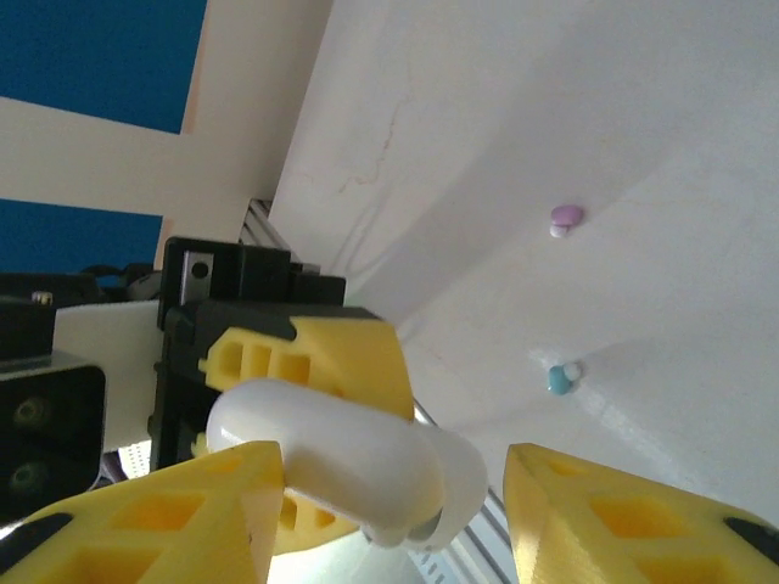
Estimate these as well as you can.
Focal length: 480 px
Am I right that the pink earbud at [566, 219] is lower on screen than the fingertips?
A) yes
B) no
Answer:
B
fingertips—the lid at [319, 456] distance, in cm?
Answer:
1.5 cm
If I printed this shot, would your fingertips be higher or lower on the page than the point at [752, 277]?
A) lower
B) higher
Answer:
A
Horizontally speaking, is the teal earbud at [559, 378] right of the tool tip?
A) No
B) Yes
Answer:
B
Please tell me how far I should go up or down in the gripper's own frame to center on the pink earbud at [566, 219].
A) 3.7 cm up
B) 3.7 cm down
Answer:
B
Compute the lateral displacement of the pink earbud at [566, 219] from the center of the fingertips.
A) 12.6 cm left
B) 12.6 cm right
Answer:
B
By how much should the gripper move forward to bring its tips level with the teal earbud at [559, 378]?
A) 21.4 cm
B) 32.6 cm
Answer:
A
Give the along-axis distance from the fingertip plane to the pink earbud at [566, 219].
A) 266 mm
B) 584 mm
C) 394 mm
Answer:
A
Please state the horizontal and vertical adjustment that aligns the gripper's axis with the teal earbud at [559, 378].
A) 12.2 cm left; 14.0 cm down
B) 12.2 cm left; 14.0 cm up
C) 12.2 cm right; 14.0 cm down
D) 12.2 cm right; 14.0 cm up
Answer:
C
